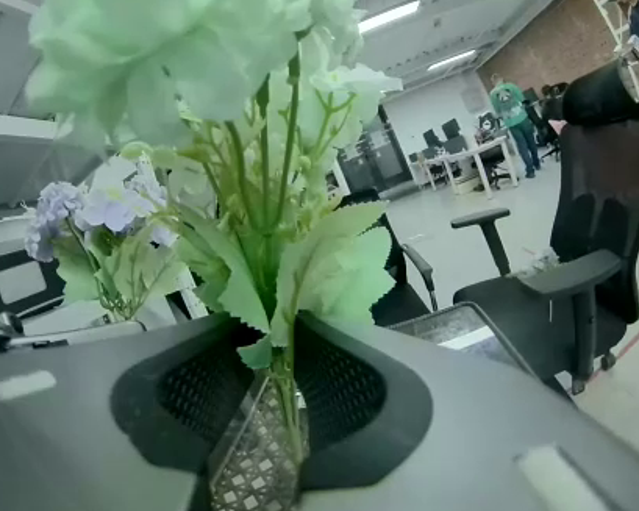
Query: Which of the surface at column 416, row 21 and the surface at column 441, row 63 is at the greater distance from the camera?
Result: The surface at column 441, row 63
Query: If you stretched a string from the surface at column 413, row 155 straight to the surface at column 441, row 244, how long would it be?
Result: About 2.90 meters
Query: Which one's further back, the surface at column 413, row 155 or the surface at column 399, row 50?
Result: The surface at column 413, row 155
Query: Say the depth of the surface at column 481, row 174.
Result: About 3.13 meters
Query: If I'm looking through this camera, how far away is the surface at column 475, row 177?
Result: About 3.77 meters
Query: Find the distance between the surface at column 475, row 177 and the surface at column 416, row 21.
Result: About 2.76 meters
